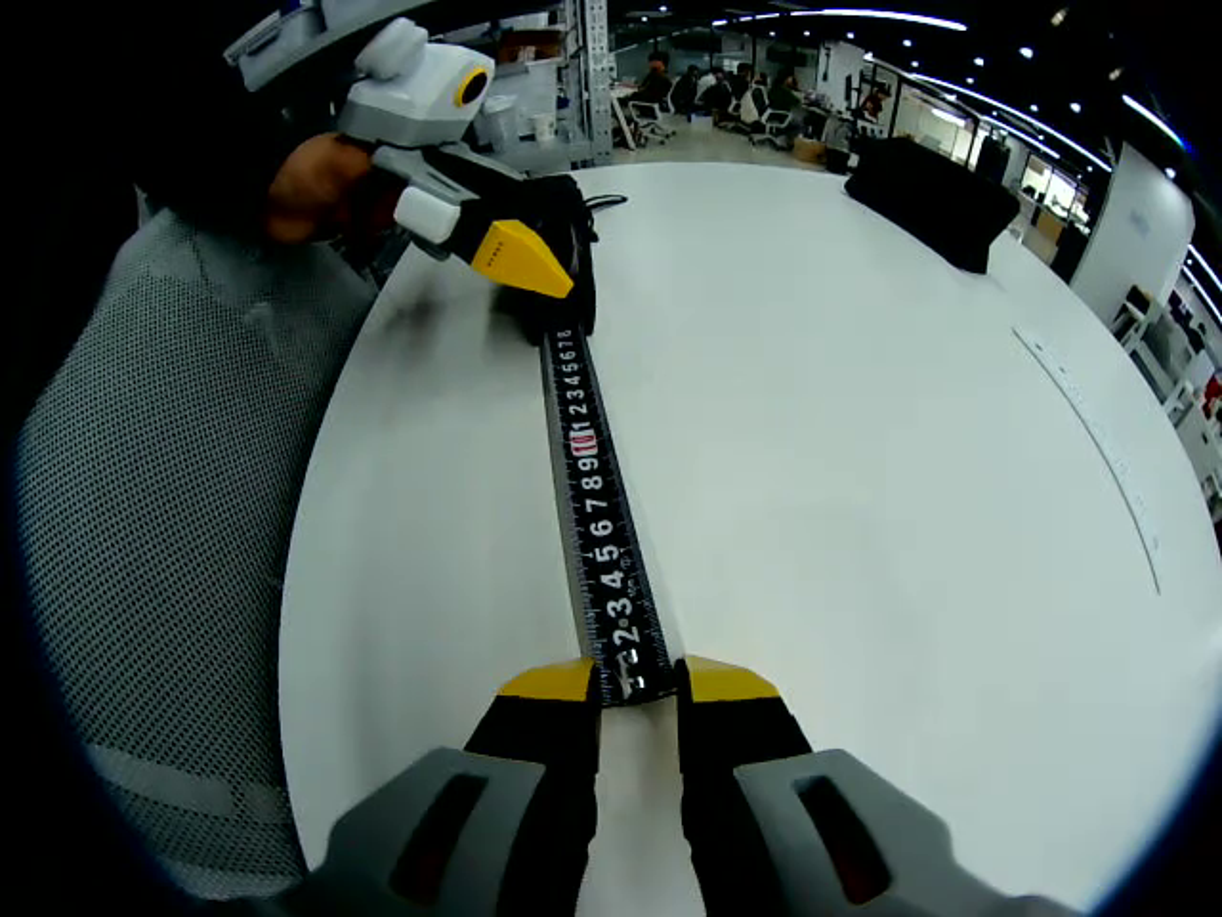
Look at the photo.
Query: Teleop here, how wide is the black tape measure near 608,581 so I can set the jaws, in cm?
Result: 2.5 cm
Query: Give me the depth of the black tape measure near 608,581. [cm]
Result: 13.0 cm
